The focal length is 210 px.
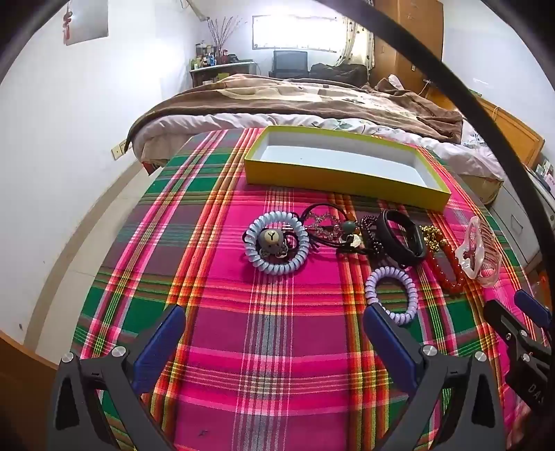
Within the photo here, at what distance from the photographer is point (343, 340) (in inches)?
5.30

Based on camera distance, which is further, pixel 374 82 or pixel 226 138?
pixel 374 82

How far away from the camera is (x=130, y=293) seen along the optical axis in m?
0.156

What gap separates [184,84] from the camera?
1.725m

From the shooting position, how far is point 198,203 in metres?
0.238

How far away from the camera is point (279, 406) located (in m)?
0.104

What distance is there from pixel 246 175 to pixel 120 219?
1.139 m

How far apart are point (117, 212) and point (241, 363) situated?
1.348 metres

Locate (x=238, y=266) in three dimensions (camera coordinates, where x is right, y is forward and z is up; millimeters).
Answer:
(-31, 179, -21)

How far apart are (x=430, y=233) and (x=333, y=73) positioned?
8.302ft

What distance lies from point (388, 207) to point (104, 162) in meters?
1.543

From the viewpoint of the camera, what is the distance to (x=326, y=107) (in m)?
0.756

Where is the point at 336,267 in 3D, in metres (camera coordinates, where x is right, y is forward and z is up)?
(0.053, 0.177, -0.022)

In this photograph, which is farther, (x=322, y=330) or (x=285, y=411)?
(x=322, y=330)

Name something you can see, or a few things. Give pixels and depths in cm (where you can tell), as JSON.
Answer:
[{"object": "red bead bracelet", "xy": [447, 273]}, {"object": "pale blue coil band", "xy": [277, 243]}, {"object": "empty yellow box", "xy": [347, 183], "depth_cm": 23.4}, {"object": "black bracelet", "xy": [404, 239]}, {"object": "plaid cloth", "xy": [277, 347], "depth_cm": 13.3}, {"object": "lilac coil band", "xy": [392, 295]}]

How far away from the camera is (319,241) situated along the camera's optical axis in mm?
184

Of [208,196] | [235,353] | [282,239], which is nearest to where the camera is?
[235,353]

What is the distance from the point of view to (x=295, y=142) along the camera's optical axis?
1.112 ft
